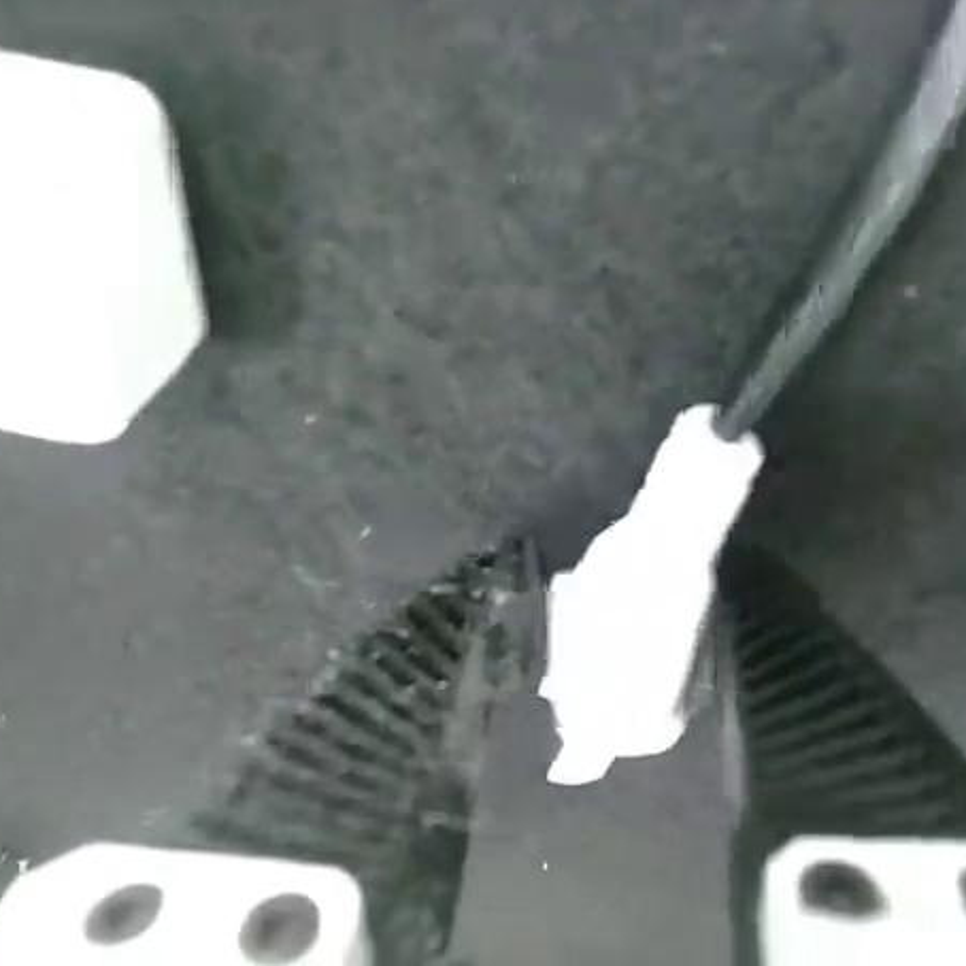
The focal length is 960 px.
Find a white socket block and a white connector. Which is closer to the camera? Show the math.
White socket block: pixel (69, 301), depth ≈ 8.9 cm
White connector: pixel (626, 613), depth ≈ 11.4 cm
Compare the depths: 8.9 < 11.4
Closer to the camera: white socket block
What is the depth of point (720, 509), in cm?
10.5
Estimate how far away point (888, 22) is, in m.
0.079
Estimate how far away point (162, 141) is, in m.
0.093
